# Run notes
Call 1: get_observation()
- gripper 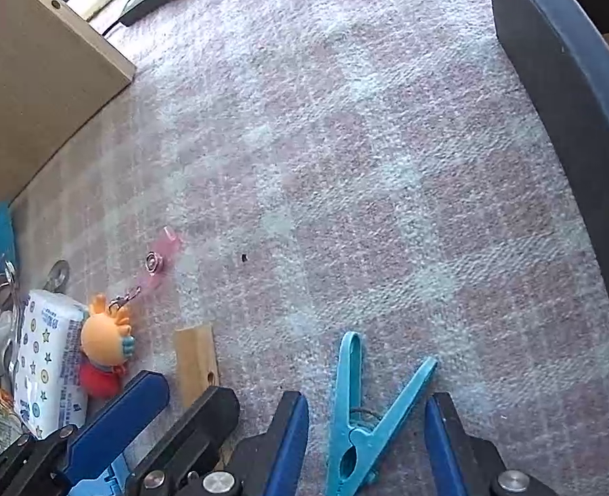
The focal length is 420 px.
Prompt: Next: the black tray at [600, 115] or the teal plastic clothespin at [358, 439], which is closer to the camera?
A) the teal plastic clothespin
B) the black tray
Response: B)

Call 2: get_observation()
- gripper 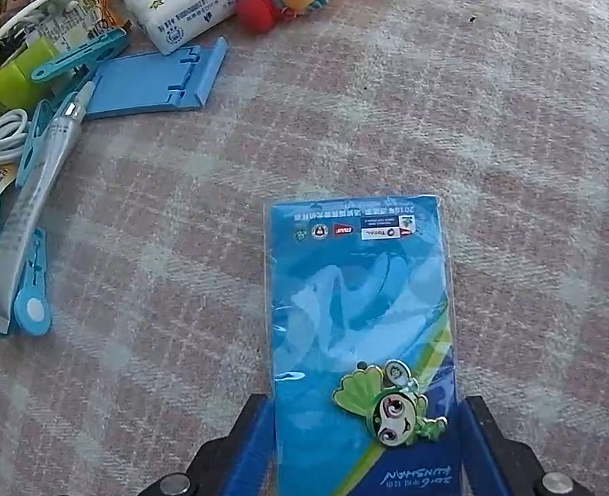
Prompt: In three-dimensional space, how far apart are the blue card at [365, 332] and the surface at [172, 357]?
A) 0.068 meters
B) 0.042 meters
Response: A)

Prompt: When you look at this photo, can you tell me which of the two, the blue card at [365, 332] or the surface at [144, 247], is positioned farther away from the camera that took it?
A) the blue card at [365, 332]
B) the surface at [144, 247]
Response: B)

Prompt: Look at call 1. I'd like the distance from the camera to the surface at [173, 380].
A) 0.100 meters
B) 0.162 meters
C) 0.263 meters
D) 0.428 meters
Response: B)

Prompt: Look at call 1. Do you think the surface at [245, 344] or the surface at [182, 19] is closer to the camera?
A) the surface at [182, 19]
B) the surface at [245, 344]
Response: B)

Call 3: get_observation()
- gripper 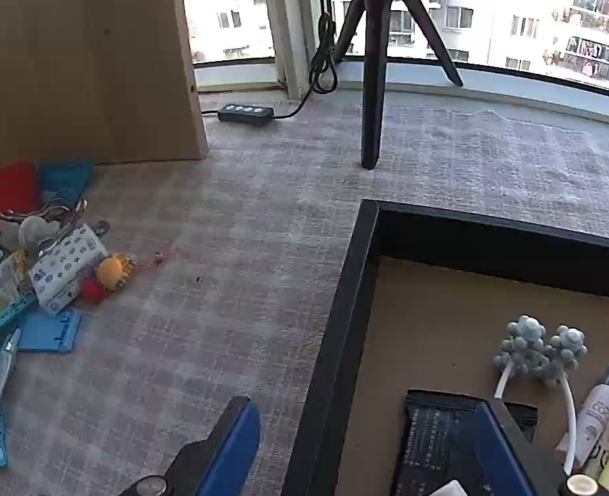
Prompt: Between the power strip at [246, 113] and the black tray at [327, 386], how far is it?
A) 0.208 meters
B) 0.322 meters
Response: B)

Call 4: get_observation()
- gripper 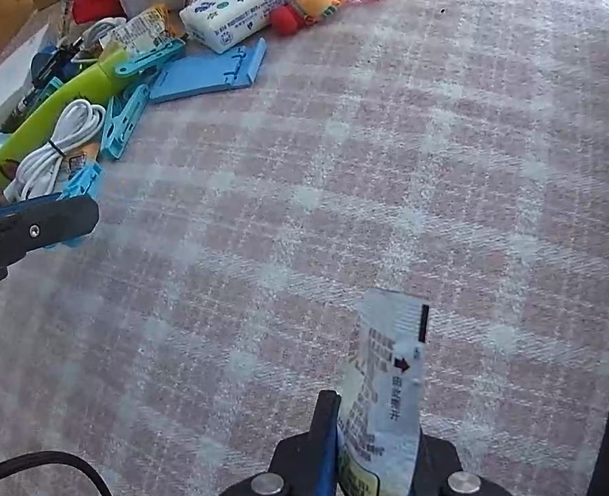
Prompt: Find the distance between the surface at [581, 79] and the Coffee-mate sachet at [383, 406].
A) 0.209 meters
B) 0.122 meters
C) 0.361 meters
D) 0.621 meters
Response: A)

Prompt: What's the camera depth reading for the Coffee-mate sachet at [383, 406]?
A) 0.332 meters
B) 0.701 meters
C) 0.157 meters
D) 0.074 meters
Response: D)

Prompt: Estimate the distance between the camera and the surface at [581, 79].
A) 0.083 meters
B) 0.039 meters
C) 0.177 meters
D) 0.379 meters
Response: C)

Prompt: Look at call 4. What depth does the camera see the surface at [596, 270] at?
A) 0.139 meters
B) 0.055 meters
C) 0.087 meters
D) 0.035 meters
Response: A)

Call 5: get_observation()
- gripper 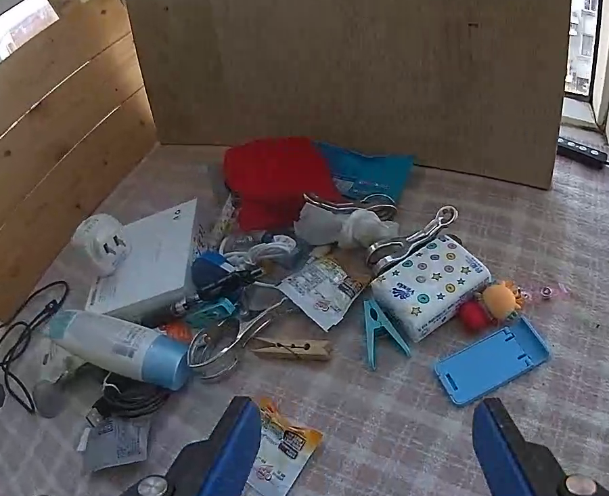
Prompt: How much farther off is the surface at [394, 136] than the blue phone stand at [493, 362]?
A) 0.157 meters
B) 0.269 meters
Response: A)

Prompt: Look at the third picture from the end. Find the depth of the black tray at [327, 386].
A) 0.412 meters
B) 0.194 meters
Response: B)

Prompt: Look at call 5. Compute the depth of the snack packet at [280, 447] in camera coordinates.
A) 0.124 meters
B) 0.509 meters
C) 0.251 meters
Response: C)

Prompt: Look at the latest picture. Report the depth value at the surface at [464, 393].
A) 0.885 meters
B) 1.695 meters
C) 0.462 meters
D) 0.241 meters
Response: D)

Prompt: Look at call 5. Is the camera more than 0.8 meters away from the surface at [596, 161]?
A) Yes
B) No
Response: B)

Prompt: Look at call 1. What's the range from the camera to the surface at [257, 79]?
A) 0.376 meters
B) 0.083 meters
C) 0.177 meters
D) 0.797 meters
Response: C)

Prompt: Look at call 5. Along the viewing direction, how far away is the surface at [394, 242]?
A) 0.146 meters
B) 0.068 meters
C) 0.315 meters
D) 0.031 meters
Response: C)

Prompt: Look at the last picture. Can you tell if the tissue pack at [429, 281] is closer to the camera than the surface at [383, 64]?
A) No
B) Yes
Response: B)

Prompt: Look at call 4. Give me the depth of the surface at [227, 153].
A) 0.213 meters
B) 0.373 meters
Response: A)

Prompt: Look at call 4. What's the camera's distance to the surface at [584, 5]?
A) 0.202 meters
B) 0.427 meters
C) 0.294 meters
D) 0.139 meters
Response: A)

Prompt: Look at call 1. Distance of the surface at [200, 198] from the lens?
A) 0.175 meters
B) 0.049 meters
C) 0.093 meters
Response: A)

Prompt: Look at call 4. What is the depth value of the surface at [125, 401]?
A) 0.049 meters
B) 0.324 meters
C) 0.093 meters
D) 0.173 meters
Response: D)

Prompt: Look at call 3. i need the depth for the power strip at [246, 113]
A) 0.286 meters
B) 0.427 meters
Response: B)

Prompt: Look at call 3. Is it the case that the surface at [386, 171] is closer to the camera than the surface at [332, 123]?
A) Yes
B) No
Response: A)

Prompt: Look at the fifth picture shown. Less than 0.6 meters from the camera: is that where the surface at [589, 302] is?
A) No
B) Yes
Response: B)

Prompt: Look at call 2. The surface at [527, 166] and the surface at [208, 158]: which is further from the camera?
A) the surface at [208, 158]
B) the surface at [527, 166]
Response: A)

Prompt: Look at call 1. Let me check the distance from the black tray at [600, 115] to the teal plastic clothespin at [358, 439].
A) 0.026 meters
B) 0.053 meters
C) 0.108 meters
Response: C)

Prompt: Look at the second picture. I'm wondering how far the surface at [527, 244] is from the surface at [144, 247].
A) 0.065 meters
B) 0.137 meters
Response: B)

